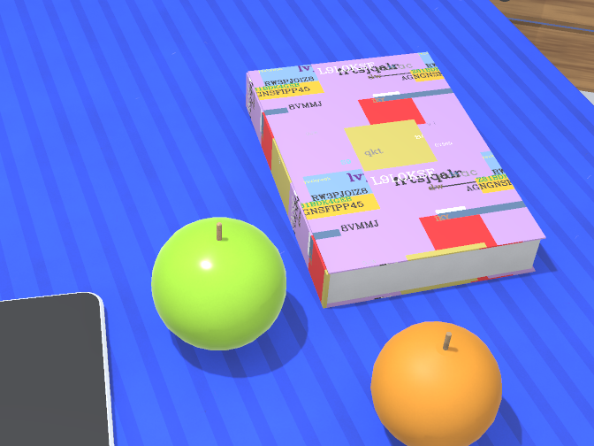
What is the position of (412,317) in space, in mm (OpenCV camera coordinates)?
(63, 51, 525)

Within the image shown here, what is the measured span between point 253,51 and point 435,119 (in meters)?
0.163

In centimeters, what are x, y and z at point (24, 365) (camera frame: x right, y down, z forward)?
(-13.4, 7.0, 47.9)

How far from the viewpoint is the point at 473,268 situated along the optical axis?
54.1cm

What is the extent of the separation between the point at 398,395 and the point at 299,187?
16.3cm

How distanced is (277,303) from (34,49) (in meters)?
0.320

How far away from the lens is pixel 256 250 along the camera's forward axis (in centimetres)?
47.3

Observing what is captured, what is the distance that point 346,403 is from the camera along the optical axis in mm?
482

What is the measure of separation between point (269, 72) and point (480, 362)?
0.277 m

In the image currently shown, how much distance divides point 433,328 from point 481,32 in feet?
1.179

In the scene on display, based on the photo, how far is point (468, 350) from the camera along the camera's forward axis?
43.8 cm

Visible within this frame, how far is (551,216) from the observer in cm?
59.0

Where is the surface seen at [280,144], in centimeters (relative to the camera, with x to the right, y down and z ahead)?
(-1.0, -4.7, 58.3)

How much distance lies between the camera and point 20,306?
50.6 cm

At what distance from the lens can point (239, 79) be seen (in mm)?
677

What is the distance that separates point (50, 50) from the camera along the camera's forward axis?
2.262 ft

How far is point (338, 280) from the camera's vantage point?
1.695 ft
